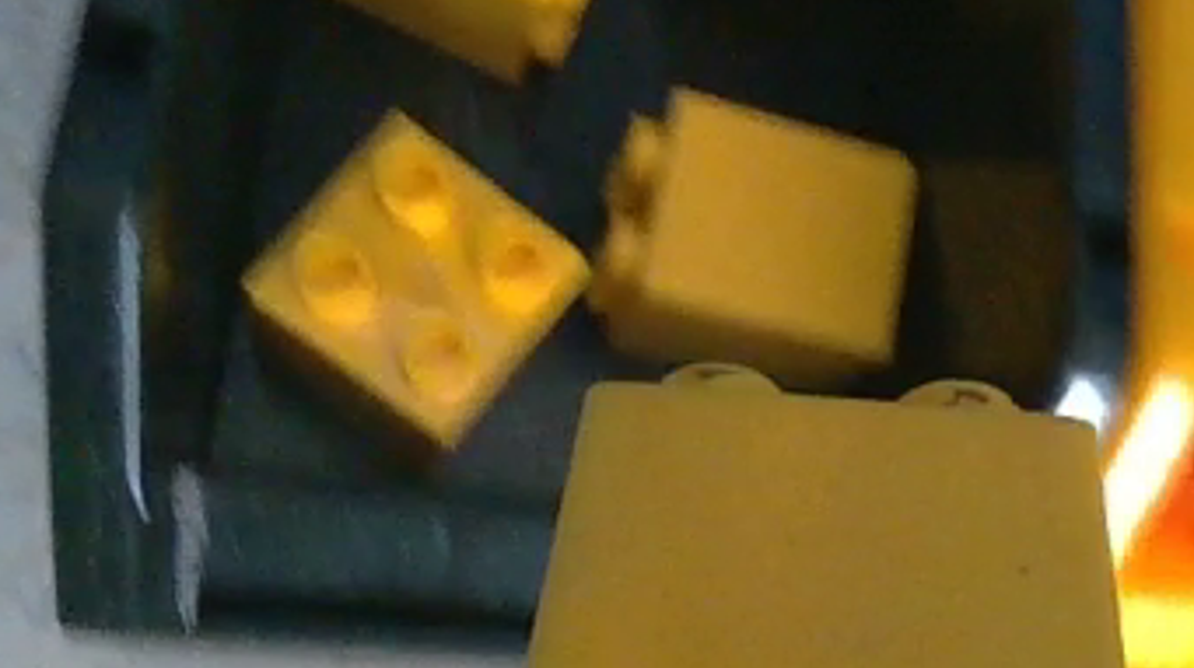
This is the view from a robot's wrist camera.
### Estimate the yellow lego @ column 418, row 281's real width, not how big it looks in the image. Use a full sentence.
The estimated width of the yellow lego @ column 418, row 281 is 3.3 cm.

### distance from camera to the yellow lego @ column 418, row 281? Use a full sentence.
The z-distance from the camera to the yellow lego @ column 418, row 281 is 17.5 cm.

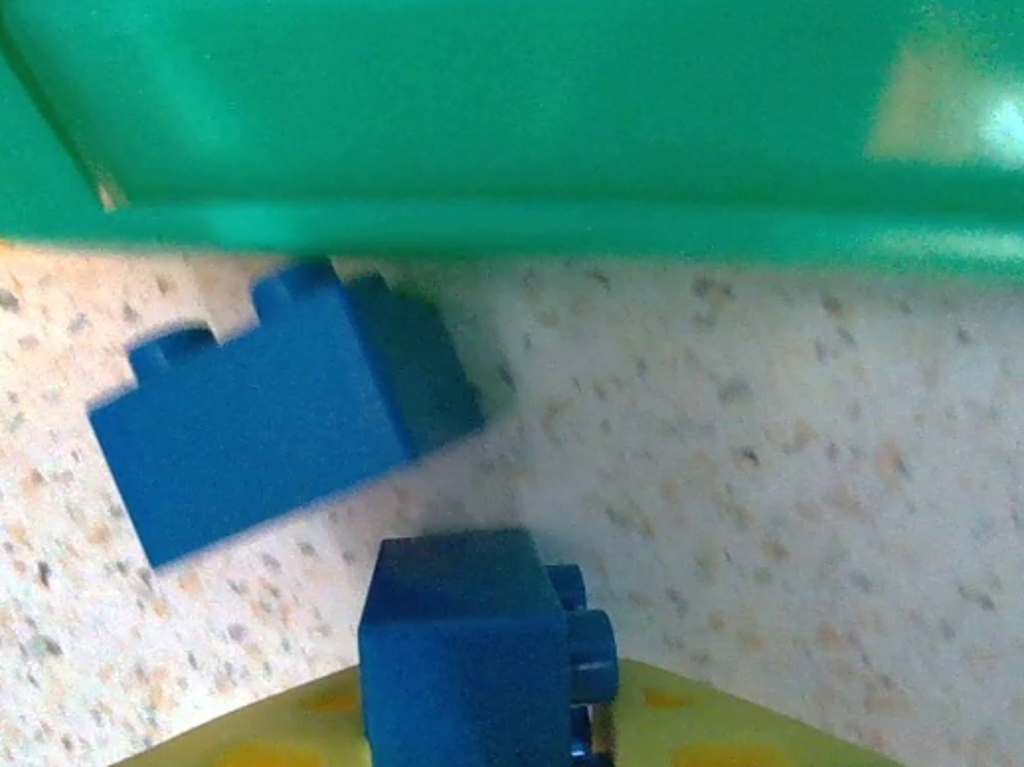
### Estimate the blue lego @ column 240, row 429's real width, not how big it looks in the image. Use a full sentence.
The estimated width of the blue lego @ column 240, row 429 is 1.7 cm.

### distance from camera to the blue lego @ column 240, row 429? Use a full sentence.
The z-distance from the camera to the blue lego @ column 240, row 429 is 7.5 cm.

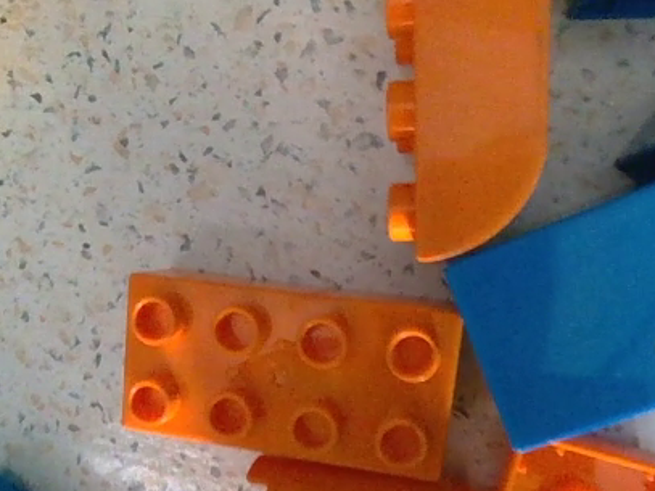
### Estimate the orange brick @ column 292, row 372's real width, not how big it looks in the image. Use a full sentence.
The estimated width of the orange brick @ column 292, row 372 is 3.1 cm.

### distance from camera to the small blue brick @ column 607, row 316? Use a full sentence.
The z-distance from the camera to the small blue brick @ column 607, row 316 is 9.3 cm.

